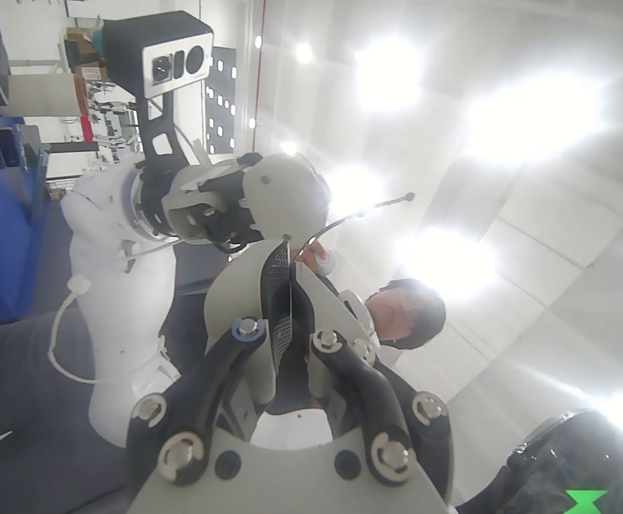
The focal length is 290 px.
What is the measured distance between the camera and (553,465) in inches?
13.51

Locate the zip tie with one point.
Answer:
(364, 212)

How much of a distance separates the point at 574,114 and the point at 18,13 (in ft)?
24.279

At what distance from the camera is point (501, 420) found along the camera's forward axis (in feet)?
14.631

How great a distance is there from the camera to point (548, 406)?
13.687 ft

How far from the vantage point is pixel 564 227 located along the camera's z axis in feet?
12.277

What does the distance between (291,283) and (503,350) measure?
18.684ft

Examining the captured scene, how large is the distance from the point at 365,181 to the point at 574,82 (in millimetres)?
2969

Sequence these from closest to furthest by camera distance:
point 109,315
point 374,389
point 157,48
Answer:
1. point 374,389
2. point 157,48
3. point 109,315

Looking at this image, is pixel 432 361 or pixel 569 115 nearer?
pixel 569 115

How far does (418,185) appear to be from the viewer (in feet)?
15.162

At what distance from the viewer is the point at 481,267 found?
15.277ft

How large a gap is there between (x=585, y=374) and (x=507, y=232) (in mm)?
2229

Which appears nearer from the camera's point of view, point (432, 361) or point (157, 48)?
point (157, 48)

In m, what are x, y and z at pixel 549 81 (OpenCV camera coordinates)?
(2.816, -2.071, 3.329)

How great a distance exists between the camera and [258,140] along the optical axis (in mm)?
6943

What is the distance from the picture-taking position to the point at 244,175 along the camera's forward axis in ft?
0.521

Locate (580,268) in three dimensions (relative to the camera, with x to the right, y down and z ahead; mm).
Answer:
(3537, 146, 3722)
